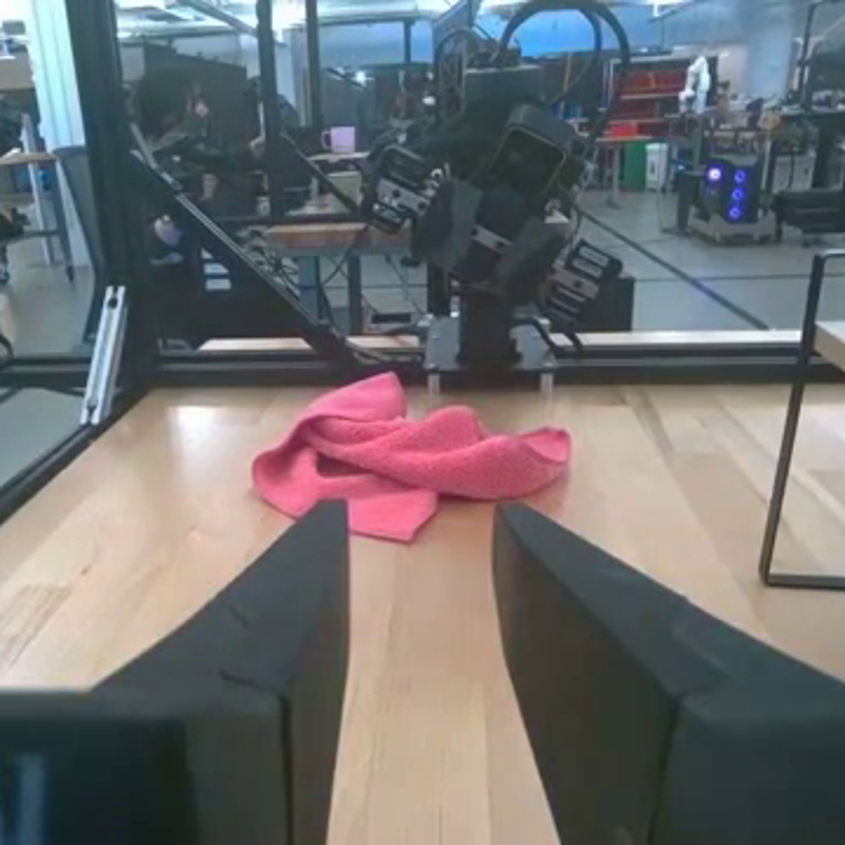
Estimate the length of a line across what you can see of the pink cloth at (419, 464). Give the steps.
Real span ≈ 18.9 cm
Opposite edges: (291, 431), (527, 492)
Apparent span = sqrt((527 - 291)^2 + (492 - 431)^2) = 244 px
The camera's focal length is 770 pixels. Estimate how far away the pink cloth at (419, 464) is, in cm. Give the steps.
Depth = focal length * real span / apparent span = 770 * 18.9 / 244 = 59.6 cm
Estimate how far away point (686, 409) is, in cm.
68.8
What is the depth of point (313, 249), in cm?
208.6
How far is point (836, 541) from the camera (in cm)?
46.5
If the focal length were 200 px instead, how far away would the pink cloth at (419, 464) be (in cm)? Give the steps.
Depth = focal length * real span / apparent span = 200 * 18.9 / 244 = 15.5 cm
